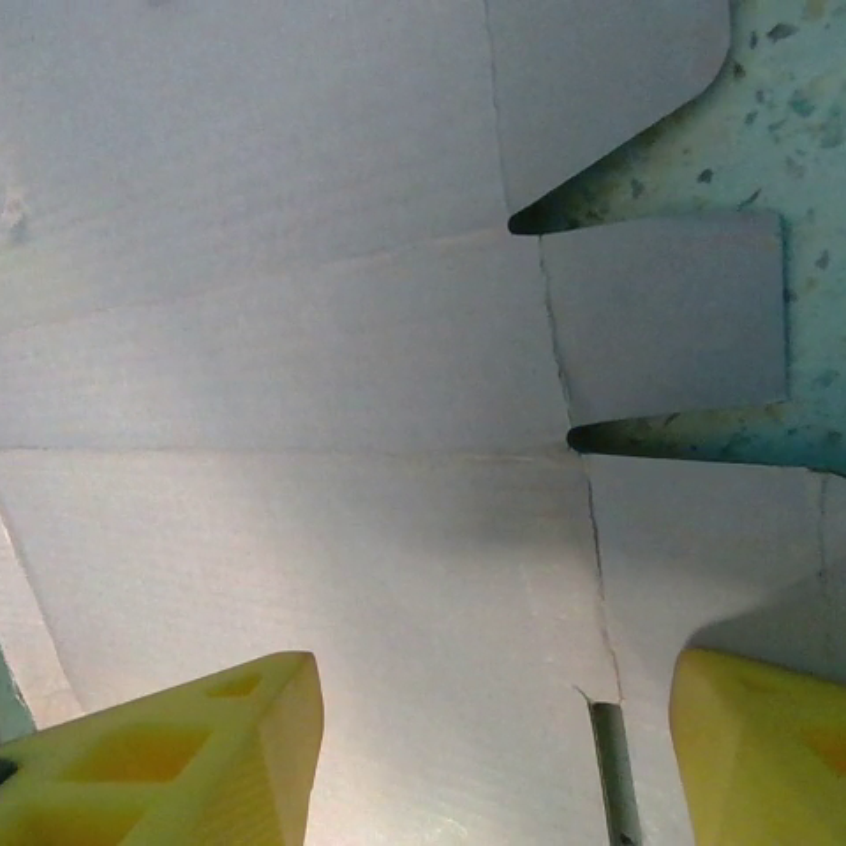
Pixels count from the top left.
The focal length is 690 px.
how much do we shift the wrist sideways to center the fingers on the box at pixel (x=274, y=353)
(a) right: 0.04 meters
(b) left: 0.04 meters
b
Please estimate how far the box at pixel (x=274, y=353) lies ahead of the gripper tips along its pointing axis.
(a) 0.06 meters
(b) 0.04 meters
a
